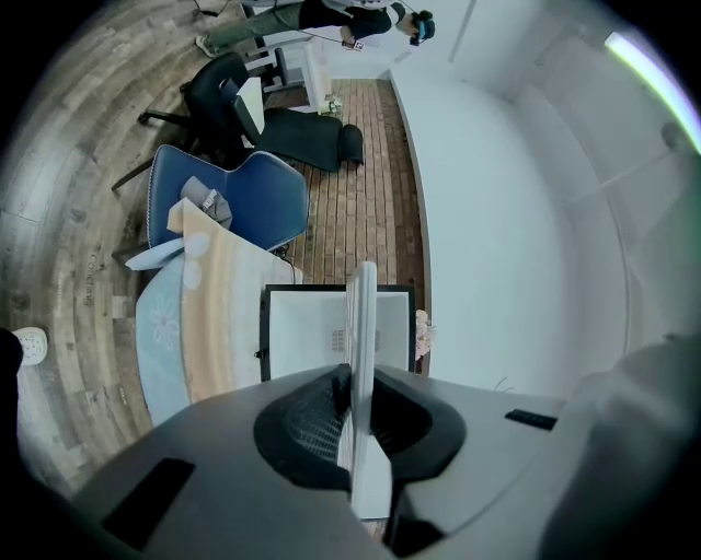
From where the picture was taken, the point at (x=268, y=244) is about 69.5 cm away.
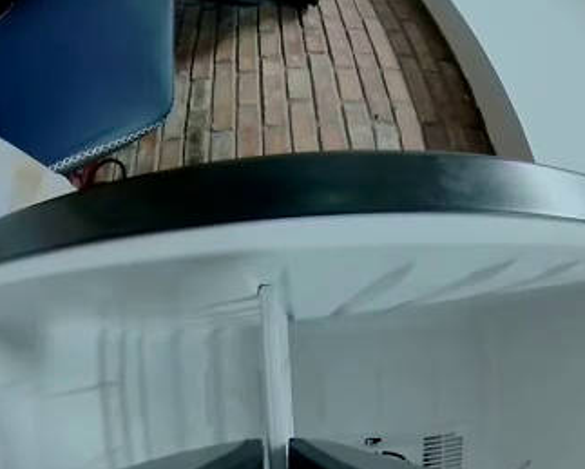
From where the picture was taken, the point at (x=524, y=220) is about 7.5 cm away.
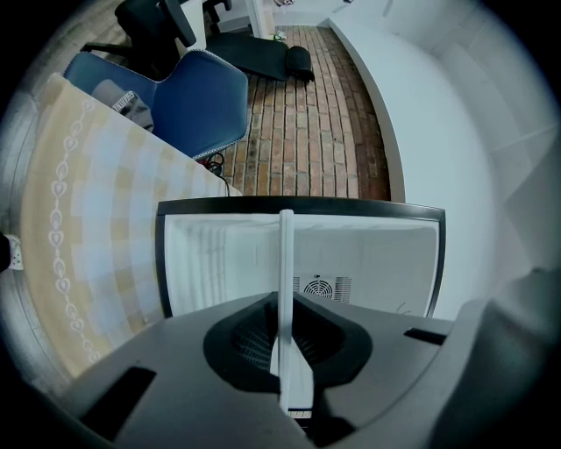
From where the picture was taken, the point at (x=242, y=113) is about 35.9 cm away.
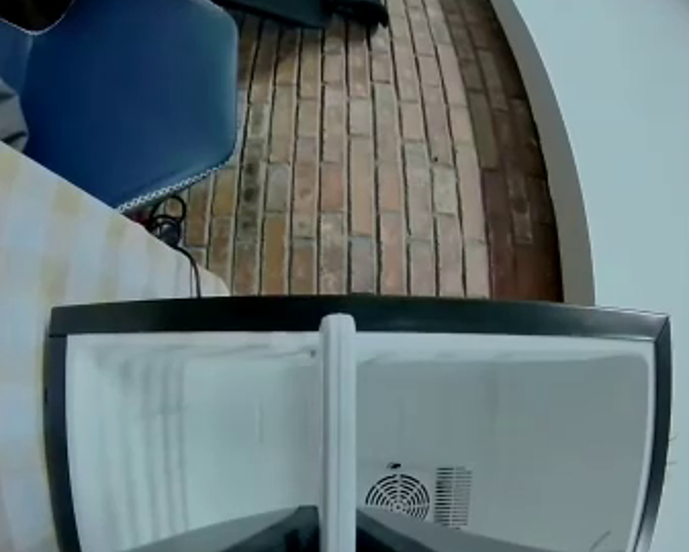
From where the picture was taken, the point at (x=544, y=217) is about 67.2 cm away.
